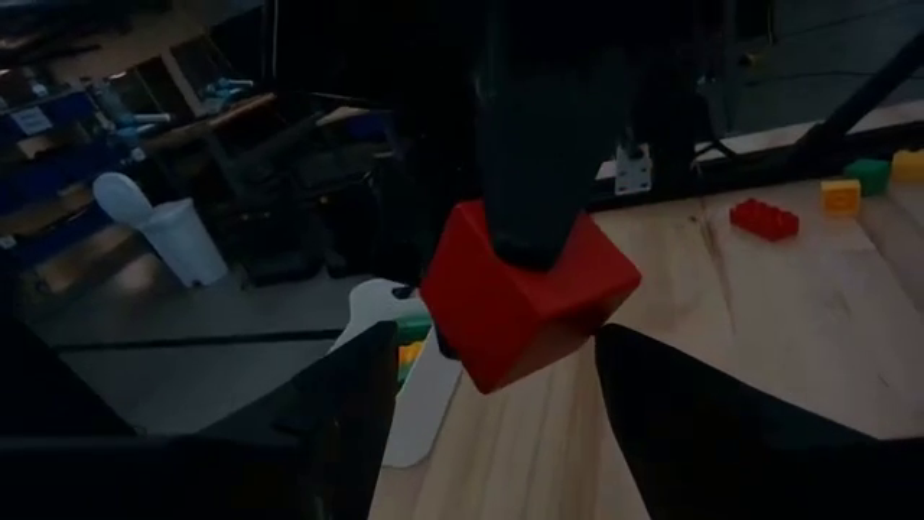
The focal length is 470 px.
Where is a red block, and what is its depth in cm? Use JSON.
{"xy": [758, 217], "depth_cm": 52.6}
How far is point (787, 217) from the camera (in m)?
0.505
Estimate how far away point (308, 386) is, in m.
0.072
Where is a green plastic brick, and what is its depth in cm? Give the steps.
Location: (868, 171)
Opposite edges: (867, 159), (867, 195)
Size in pixels = 195 - 159 = 36 px
True size ~ 4.0 cm
Distance from the camera = focal length * true size / size in pixels = 470 * 4.0 / 36 = 52.2 cm
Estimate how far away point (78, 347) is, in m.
3.267
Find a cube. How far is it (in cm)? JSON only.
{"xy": [839, 189], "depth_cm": 50.0}
